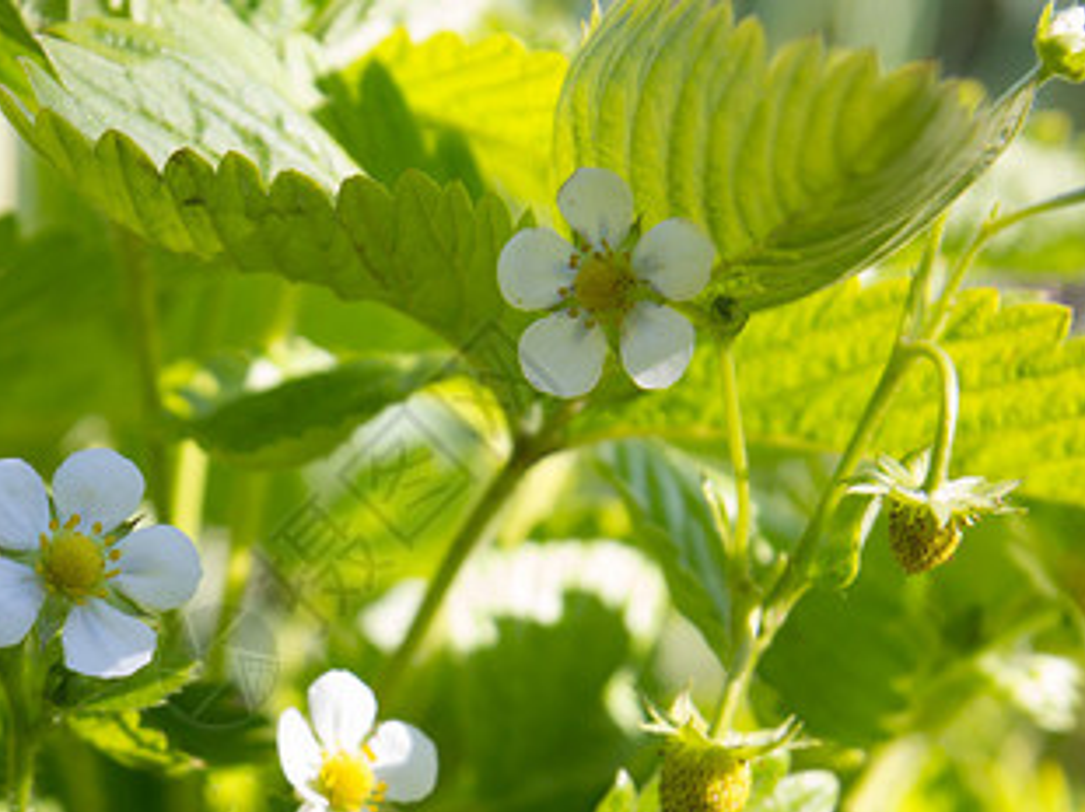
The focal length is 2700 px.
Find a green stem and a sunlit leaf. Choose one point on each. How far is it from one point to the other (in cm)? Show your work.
Green stem: pixel (736, 540), depth ≈ 18.9 cm
Sunlit leaf: pixel (309, 411), depth ≈ 21.7 cm
Offset across the image ≈ 3.2 cm
Depth offset = 21.7 - 18.9 = 2.8 cm
Distance = √(offset across the image² + depth offset²) = √(3.2² + 2.8²) = 4.3 cm
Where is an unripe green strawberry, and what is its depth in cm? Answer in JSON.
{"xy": [701, 789], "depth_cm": 18.1}
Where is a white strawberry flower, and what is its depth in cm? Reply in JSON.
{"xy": [71, 561], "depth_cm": 18.4}
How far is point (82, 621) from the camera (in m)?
0.182
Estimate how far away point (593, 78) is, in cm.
18.4
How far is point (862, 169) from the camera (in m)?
0.168
